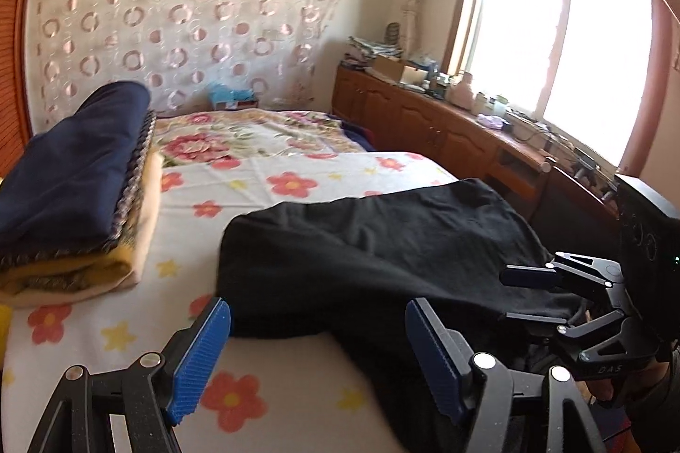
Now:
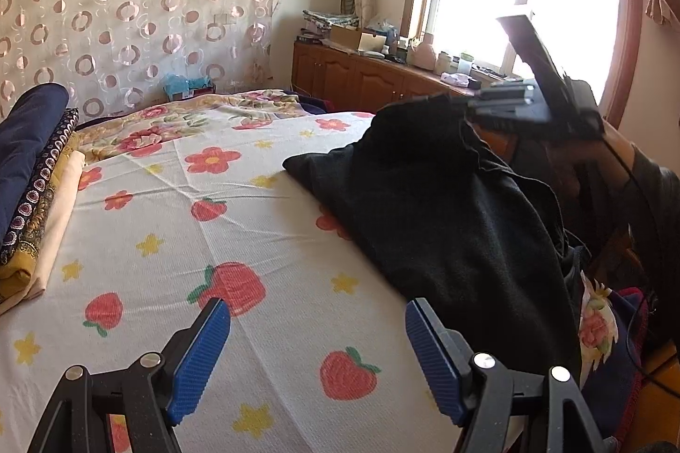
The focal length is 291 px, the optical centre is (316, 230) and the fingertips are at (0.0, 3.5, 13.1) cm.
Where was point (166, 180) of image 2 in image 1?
[253, 198]
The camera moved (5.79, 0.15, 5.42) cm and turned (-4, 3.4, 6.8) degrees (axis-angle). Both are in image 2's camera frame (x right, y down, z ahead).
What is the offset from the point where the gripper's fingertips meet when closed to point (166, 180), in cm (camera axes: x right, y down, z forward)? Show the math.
Match in image 1: (253, 198)
Lens distortion: too large to triangulate
Estimated depth: about 27.7 cm
Right of the camera: about -16.0 cm
Down from the camera: about -5.3 cm
Offset = (right, down, depth) - fingertips = (-16.0, -5.3, 27.7) - (0.0, 3.5, 13.1) = (-16.0, -8.8, 14.6) cm
Would the fingertips close on that exact spot? no
